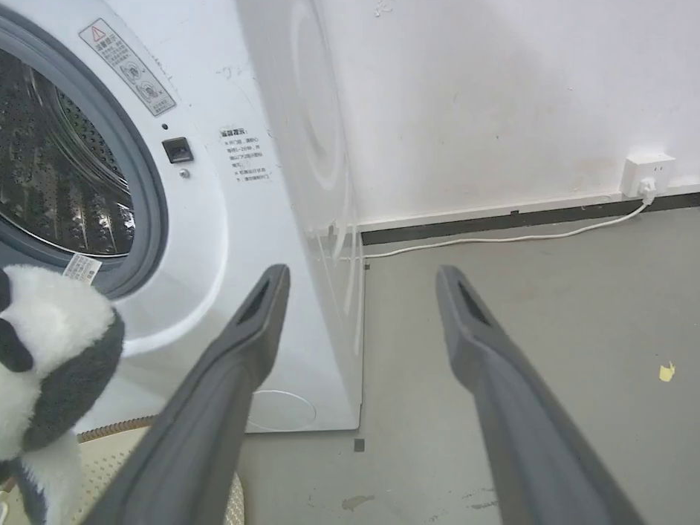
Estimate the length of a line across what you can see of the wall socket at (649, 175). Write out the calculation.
True size ~ 10.5 cm
Edges: (623, 175), (670, 175)
Apparent size = 670 - 623 = 47 px
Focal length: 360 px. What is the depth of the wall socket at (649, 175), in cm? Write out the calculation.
Distance = focal length * true size / apparent size = 360 * 10.5 / 47 = 80.4 cm
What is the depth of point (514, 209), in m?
0.903
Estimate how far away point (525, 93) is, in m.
0.762
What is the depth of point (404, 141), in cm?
84.1
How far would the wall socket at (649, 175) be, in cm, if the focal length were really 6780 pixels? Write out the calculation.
Distance = focal length * true size / apparent size = 6780 * 10.5 / 47 = 1514.7 cm
